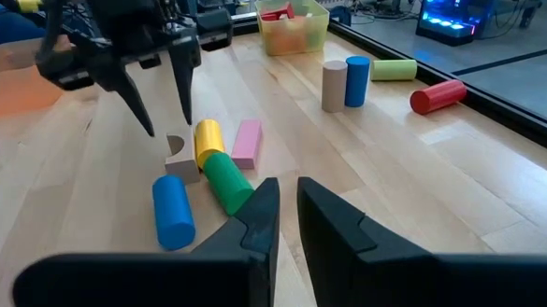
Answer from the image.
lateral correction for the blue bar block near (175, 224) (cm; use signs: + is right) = -7.3
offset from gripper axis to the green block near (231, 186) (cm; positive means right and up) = (-3.2, -7.1)
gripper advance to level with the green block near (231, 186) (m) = 0.139
